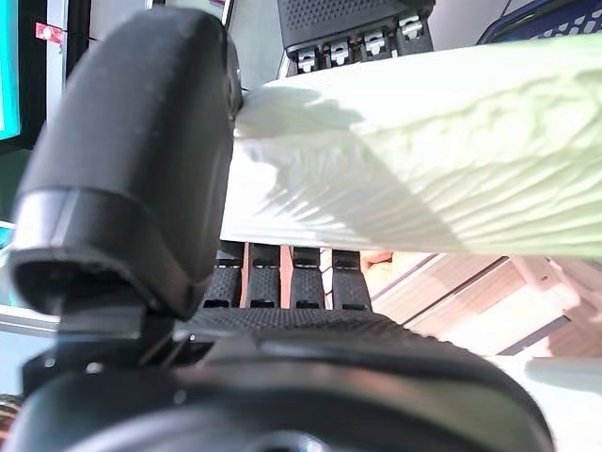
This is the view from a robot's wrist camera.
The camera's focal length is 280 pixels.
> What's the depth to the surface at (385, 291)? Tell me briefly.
I'd estimate 16.1 in.
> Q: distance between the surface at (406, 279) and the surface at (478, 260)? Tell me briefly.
My estimate is 3.7 in.
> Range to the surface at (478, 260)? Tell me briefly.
It's 15.1 in away.
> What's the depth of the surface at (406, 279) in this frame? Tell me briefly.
Estimated at 15.7 in.
